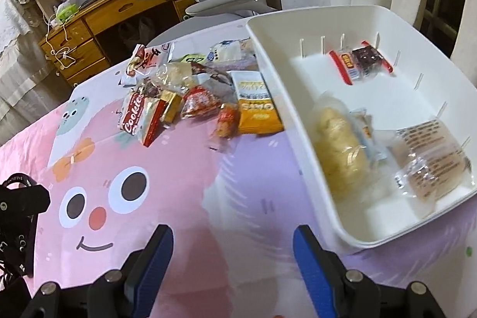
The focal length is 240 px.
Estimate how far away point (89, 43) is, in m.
1.037
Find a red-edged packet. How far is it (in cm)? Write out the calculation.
Position in the image: (140, 114)
Endpoints: (133, 136), (147, 96)
Apparent size = √((147 - 133)² + (136 - 96)²) = 42 px
True size ≈ 6.0 cm
Distance from the camera = focal length × true size / apparent size = 240 × 6.0 / 42 = 34.3 cm
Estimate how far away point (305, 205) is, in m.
0.231
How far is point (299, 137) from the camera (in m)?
0.184
